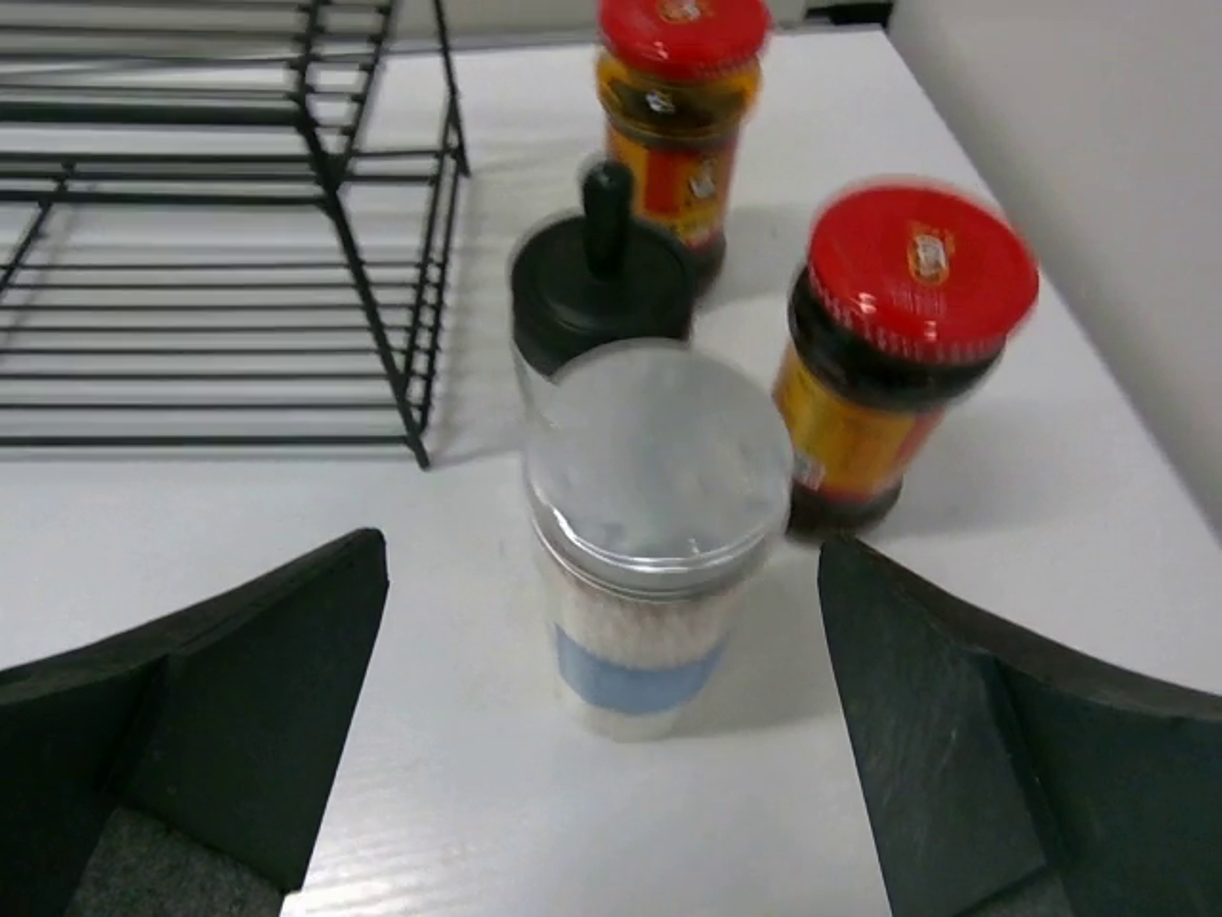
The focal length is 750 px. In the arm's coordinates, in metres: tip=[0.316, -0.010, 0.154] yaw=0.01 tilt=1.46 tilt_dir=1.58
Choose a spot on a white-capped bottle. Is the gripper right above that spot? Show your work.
White-capped bottle: pixel (655, 574)
Going straight down, the gripper lands at: (598, 549)
Offset right in the picture ≈ 0.011 m
Offset up in the picture ≈ -0.005 m
Picture right, in the arm's axes = (cos(yaw), sin(yaw)) = (cos(0.01), sin(0.01)) = (1.000, 0.010)
Picture up, in the arm's axes = (-sin(yaw), cos(yaw)) = (-0.010, 1.000)
Move = offset right × picture right + offset up × picture up = 0.011 × (1.000, 0.010) + (-0.005) × (-0.010, 1.000) = (0.011, -0.005) m
Goal = tip + move = (0.316, -0.010) + (0.011, -0.005) = (0.327, -0.015) m
Distance to move = √(0.011² + (-0.005)²) = 0.012 m
Lined up (within 0.02 m)? 0.012 < 0.02, so yes
